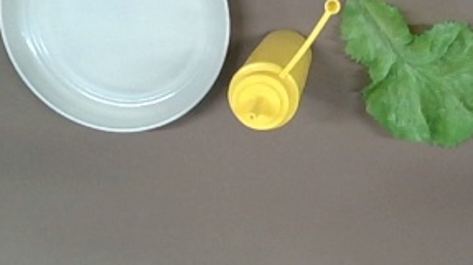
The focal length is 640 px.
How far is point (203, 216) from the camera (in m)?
0.603
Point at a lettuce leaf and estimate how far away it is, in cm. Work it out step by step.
Position in the image: (437, 79)
Endpoints: (385, 129), (430, 26)
Span in pixels = sqrt((430 - 385)**2 + (129 - 26)**2) = 112 px
Physical span ~ 9.5 cm
Distance from the camera = focal length * physical span / span in pixels = 640 * 9.5 / 112 = 54.3 cm
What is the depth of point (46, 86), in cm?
55.9
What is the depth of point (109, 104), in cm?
56.7
